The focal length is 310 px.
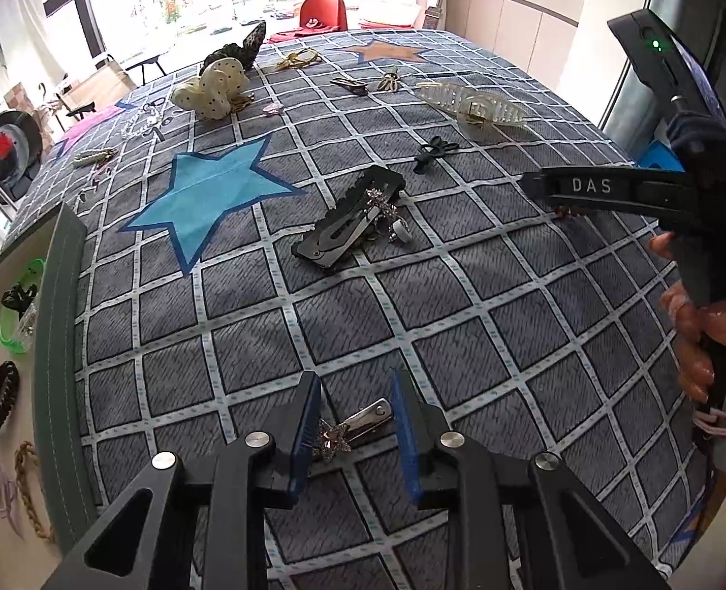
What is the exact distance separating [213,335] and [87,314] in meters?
0.101

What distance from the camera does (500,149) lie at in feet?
0.706

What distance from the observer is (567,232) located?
0.569 feet

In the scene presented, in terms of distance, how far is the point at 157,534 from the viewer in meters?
0.038

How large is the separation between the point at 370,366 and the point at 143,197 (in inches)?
8.28

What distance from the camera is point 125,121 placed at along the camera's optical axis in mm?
274

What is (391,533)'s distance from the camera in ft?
0.314

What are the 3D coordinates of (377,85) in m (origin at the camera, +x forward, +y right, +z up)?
(0.270, 0.016, 0.215)

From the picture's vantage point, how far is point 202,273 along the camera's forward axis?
15.4 cm

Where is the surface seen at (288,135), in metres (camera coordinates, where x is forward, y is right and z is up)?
(0.217, -0.057, 0.124)

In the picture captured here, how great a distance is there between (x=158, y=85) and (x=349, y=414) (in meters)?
0.545

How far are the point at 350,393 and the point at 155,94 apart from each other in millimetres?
486

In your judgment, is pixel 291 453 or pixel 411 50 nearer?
pixel 291 453

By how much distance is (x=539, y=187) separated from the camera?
16.6 centimetres

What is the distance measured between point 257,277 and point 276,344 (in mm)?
38

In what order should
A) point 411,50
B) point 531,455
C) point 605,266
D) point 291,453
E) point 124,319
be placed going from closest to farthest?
point 291,453
point 531,455
point 124,319
point 605,266
point 411,50

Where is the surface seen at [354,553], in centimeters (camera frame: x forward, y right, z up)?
(9.1, -0.2, -10.0)

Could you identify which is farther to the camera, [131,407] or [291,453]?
[131,407]

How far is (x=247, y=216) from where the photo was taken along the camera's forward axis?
173 mm

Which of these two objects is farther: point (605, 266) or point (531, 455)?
point (605, 266)

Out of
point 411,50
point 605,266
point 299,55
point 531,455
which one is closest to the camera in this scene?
point 531,455

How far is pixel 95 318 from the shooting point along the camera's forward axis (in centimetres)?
13.8

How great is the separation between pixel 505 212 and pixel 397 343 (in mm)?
112
